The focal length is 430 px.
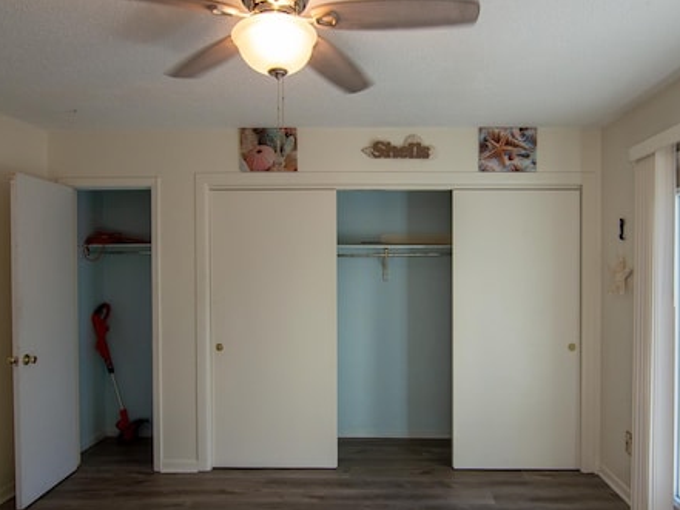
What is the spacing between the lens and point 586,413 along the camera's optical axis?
111 inches

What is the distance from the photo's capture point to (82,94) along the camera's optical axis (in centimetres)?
265

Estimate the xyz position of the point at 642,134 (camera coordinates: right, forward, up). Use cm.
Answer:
(180, 239, 71)

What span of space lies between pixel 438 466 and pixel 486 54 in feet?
8.90

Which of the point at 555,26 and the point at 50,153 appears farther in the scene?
the point at 50,153

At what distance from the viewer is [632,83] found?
217 cm

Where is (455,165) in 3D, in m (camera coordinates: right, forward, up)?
(0.84, 3.00, 0.63)

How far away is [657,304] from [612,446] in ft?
3.79

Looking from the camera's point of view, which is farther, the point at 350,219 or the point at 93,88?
the point at 350,219

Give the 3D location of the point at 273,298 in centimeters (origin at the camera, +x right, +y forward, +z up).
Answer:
(-46, 317, -32)

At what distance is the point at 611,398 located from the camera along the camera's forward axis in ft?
8.67

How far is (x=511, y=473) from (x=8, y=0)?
363cm

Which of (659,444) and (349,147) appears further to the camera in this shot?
(349,147)

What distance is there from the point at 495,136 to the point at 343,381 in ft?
7.60

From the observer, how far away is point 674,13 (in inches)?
61.3

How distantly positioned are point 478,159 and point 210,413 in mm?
2669

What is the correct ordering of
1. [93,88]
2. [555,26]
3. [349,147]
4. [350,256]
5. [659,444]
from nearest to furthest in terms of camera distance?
1. [555,26]
2. [659,444]
3. [93,88]
4. [349,147]
5. [350,256]

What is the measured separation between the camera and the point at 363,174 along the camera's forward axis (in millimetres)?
3081

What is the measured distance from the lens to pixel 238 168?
126 inches

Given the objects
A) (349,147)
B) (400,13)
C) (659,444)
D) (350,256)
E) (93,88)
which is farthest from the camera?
(350,256)

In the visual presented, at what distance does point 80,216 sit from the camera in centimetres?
380

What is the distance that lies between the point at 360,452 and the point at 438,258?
1.71 meters

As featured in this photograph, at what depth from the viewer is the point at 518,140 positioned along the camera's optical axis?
9.62 feet
